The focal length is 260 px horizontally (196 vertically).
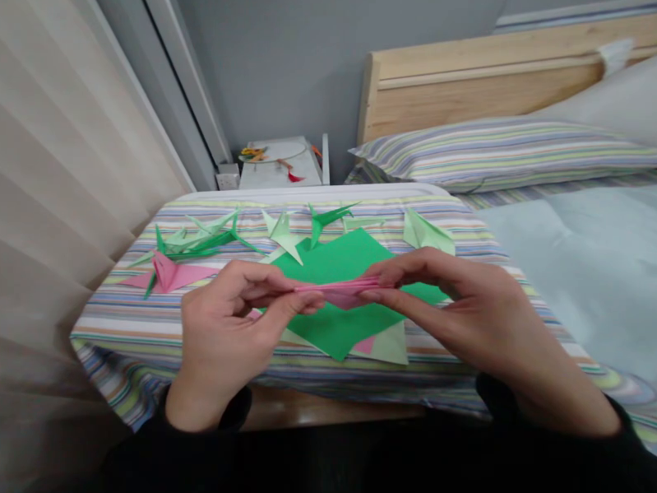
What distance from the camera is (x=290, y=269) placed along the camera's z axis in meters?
0.317

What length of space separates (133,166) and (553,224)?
2.413 feet

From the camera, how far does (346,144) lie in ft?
4.032

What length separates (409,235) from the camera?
1.222ft

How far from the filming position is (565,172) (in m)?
0.781

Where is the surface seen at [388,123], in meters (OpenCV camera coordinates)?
(0.216, -0.601, 0.994)

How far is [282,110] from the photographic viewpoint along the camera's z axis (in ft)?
3.367

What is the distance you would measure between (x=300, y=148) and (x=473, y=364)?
3.072 ft

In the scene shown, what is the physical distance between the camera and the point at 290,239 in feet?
1.144

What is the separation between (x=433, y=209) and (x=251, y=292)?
33.3 centimetres

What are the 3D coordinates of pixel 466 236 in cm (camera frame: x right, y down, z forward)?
(17.2, -1.8, 37.5)

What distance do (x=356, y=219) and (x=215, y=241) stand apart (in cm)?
19.9

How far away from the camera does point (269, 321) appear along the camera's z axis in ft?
0.564

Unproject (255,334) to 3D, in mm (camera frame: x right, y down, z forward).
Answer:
(-47, 75, 164)

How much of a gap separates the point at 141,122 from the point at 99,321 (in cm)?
48.1

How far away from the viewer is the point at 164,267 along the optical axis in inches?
11.13

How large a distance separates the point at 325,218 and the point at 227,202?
184 millimetres

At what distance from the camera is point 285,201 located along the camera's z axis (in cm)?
43.1
